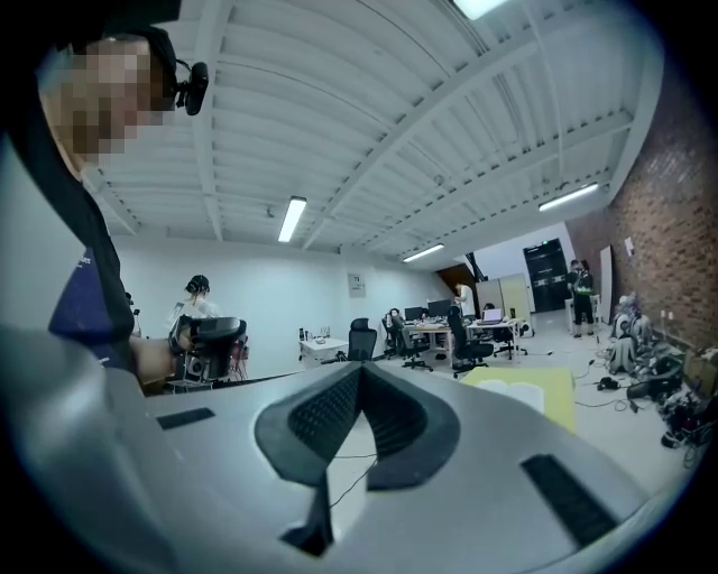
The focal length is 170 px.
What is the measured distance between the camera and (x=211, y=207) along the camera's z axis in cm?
189.0

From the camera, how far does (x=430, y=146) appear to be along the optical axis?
158.0 centimetres

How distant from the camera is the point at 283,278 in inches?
134.14

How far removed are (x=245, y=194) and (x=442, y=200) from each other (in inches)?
124.48

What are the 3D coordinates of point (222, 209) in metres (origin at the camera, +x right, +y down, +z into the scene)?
(-2.283, -1.236, 2.211)

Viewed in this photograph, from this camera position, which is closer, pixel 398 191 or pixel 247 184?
pixel 247 184

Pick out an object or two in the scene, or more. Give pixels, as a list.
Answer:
- book (525, 392)

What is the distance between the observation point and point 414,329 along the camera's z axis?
3.584 metres

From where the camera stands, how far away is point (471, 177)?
6.744 feet

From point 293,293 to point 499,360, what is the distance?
429.8 cm

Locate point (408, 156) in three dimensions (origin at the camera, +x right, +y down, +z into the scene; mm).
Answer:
(590, -1566, 1754)

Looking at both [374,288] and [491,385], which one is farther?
[374,288]

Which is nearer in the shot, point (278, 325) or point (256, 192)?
point (256, 192)

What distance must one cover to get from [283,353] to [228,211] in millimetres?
2839

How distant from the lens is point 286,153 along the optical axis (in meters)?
1.554

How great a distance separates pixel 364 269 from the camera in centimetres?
444.6

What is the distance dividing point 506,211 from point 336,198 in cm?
361.4

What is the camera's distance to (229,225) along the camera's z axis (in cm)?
270.7
